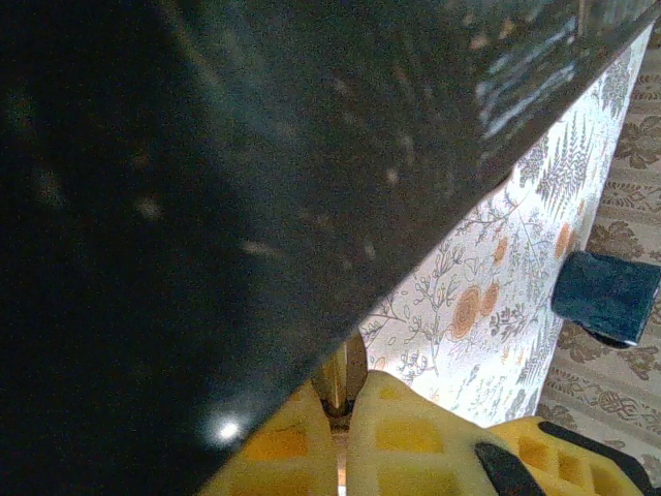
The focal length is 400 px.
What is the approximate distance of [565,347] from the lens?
58.5 centimetres

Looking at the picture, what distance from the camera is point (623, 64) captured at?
1.373 feet

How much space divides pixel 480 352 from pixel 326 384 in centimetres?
26.6

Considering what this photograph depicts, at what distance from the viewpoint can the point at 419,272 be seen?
0.695ft

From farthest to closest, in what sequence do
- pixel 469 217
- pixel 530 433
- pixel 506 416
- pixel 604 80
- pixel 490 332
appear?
pixel 506 416 → pixel 604 80 → pixel 490 332 → pixel 469 217 → pixel 530 433

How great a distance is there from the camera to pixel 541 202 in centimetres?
33.6

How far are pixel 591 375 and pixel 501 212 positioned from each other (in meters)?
0.434

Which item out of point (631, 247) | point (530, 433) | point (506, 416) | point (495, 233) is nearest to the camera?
point (530, 433)

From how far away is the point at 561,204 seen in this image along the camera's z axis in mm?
384

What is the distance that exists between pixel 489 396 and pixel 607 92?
324 millimetres

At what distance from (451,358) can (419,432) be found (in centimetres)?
21.7

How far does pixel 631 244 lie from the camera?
534 millimetres

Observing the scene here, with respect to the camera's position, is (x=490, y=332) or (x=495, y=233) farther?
(x=490, y=332)

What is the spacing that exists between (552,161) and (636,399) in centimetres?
40.7

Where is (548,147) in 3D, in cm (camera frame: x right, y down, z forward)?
(16.8, -7.9, 31.3)

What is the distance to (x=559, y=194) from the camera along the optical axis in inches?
14.53

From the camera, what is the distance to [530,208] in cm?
31.7

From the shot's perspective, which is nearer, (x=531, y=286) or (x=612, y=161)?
(x=531, y=286)

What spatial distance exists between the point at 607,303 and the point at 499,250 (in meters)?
0.212

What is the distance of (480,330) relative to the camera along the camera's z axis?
1.007 ft

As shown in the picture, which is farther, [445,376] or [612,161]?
[612,161]

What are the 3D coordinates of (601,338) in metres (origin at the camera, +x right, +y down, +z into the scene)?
(0.320, 0.107, 0.476)

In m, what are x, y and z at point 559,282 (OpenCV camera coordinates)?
(0.253, 0.038, 0.448)
